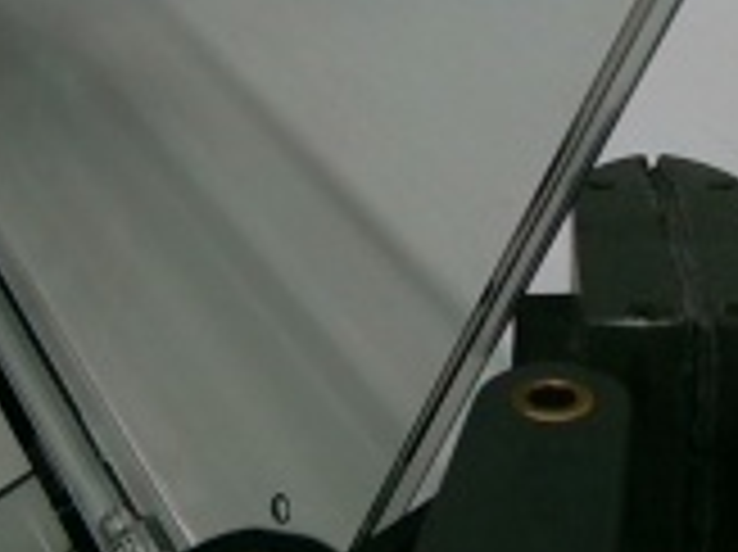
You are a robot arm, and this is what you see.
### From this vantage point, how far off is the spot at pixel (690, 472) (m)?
0.073

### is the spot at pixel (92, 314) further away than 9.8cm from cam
Yes

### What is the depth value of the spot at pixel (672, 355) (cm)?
7.2

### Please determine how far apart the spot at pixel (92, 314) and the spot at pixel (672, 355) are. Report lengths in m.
0.156

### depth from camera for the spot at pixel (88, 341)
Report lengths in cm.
20.5

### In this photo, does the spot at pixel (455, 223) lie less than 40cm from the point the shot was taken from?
Yes

